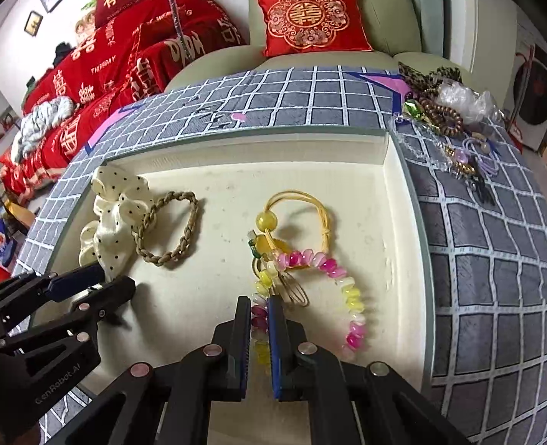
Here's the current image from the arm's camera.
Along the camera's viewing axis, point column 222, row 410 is 9.7 cm out.
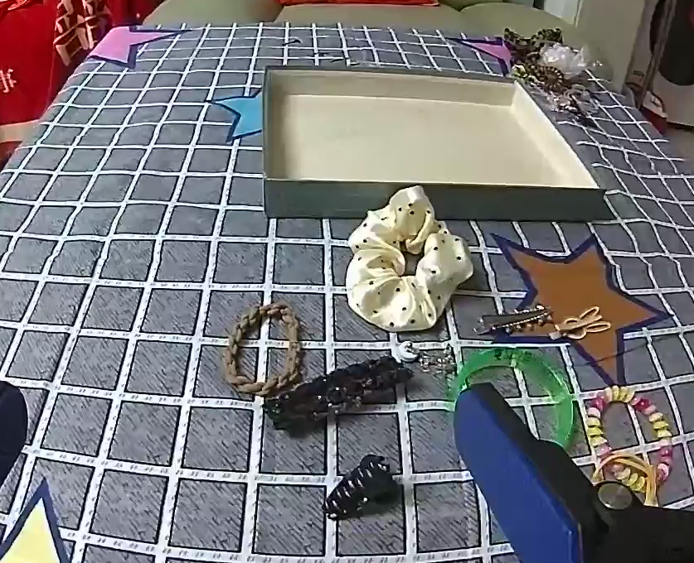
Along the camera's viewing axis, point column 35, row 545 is 18.9 cm out.
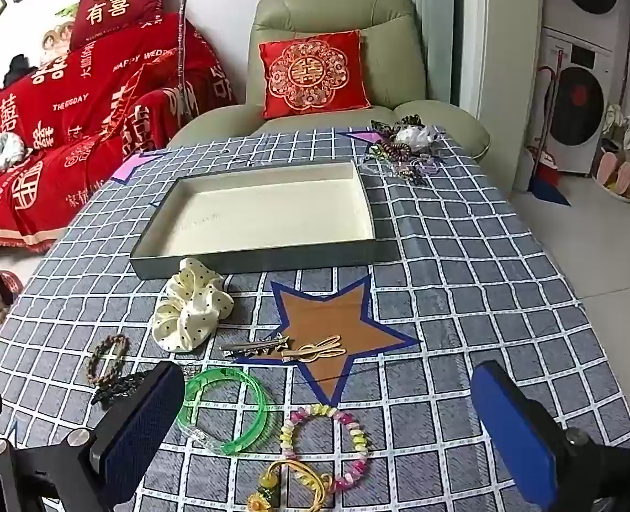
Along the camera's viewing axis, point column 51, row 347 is 30.7 cm out.
